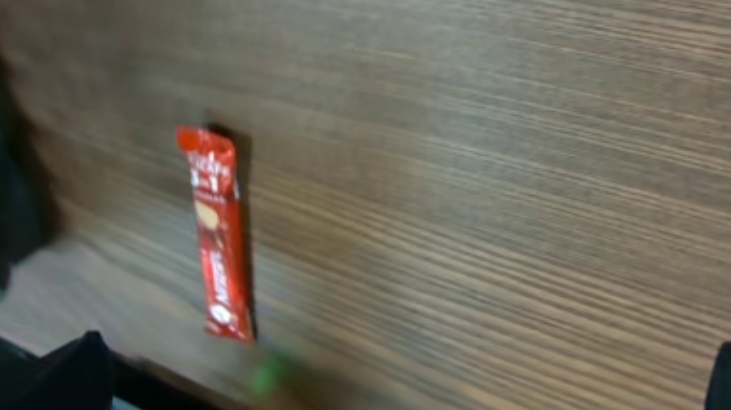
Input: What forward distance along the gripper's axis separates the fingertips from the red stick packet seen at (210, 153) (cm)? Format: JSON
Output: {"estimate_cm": 20.3}
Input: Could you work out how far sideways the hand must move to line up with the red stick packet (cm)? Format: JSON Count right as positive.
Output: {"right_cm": -10.0}
